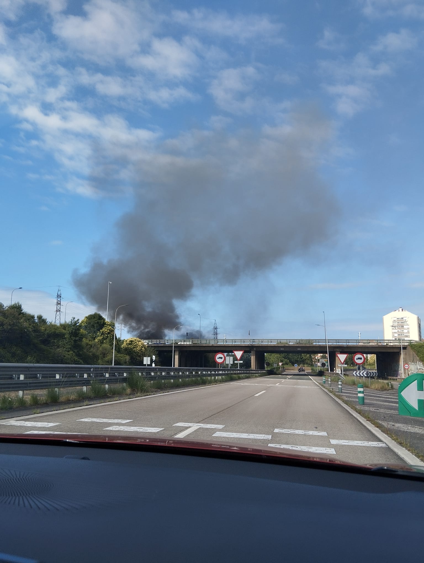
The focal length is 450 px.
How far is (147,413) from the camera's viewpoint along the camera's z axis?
40.9ft

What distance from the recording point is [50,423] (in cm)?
970

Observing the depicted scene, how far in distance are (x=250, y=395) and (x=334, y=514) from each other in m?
20.6

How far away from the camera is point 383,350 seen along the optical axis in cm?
7219

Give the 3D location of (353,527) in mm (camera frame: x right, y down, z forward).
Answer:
(659, 1144, 2082)

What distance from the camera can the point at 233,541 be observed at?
190 centimetres

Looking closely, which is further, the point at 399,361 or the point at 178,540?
the point at 399,361

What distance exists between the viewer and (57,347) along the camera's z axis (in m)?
57.6

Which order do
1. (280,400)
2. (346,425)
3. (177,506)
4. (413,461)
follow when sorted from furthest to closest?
(280,400) → (346,425) → (413,461) → (177,506)

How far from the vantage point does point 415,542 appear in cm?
197

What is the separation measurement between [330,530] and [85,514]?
1129 mm

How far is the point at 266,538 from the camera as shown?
6.36 feet

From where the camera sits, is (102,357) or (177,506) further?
(102,357)

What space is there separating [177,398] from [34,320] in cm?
5221

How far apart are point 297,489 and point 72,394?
47.7 feet

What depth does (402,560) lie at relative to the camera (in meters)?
1.82

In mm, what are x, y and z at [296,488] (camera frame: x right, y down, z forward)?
(487, 1194, 2584)

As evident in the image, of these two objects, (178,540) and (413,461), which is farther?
(413,461)

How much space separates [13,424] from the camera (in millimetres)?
9352

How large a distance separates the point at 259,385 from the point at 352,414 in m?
21.4

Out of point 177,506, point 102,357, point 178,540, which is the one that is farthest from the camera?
point 102,357

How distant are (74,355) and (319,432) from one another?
52670 millimetres

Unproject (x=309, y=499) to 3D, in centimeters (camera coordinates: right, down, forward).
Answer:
(52, 117, 240)
